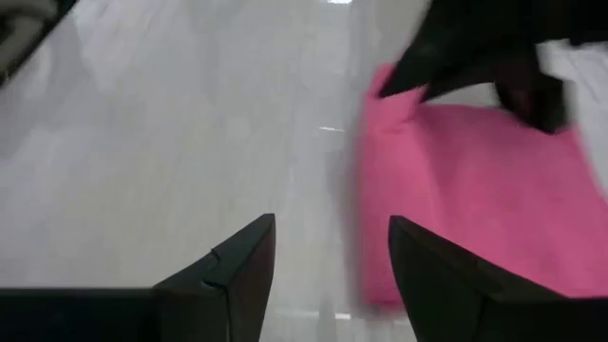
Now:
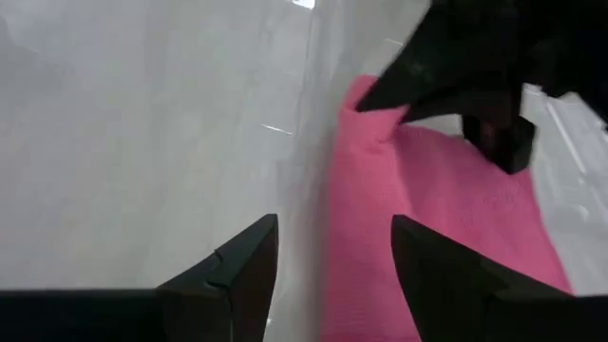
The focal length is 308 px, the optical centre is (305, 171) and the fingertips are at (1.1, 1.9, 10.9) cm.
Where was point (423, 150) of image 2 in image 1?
[452, 125]
